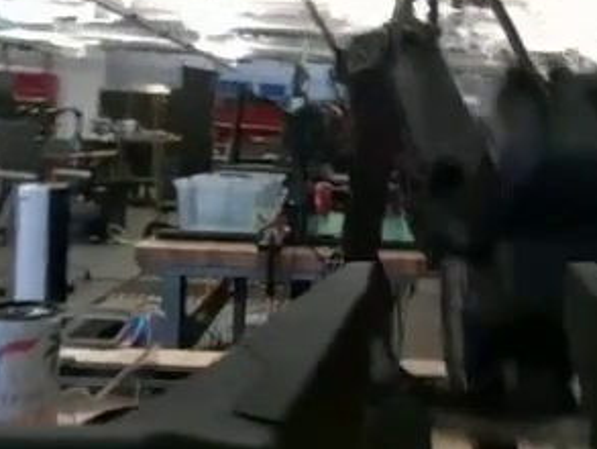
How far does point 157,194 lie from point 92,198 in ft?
1.411

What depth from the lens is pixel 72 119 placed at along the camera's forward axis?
16.700 feet

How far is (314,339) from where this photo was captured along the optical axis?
0.255ft

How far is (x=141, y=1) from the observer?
16.478 ft

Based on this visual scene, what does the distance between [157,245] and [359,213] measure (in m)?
1.383

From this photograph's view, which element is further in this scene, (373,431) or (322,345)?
(373,431)

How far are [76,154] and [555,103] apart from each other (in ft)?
16.528

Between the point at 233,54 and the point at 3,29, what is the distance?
170.4 cm

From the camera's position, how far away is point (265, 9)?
15.901 ft

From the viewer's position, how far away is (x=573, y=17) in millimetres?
4203

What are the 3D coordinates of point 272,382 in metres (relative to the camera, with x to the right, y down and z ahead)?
(-0.002, 0.016, 0.068)

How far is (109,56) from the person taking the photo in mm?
5134

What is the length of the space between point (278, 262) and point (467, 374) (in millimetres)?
1662

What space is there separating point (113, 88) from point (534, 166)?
5.128 meters

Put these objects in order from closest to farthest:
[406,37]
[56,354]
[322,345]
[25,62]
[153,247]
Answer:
[322,345], [406,37], [56,354], [153,247], [25,62]

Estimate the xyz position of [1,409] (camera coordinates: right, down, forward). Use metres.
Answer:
(-0.212, 0.133, 0.537)

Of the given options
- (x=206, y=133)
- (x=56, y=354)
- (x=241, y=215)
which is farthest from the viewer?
(x=206, y=133)

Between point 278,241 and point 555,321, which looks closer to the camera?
point 555,321

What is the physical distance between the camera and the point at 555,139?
28.1cm

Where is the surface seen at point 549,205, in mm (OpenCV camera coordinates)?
(110, -8, 278)

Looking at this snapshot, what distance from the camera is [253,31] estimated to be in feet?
16.111

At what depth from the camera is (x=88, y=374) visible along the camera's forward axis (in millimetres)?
830
